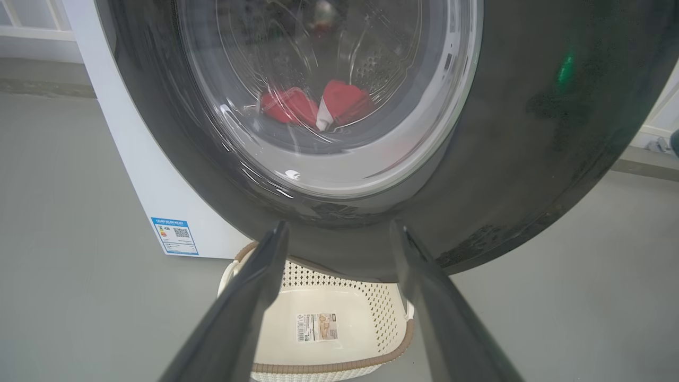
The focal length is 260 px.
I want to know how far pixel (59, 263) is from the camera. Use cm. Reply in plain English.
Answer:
Pixel (59, 263) appears at a camera distance of 56.1 centimeters.
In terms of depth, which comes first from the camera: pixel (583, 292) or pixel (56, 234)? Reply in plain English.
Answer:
Pixel (583, 292) and pixel (56, 234) differ in depth, and the closer of them is pixel (56, 234).
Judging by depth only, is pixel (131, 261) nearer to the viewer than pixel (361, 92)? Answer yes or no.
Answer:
No
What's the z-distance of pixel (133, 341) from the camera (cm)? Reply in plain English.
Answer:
The camera sees pixel (133, 341) at a depth of 47.0 centimeters.
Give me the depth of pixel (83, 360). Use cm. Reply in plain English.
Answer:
Relative to the camera, pixel (83, 360) sits at a depth of 43.4 centimeters.
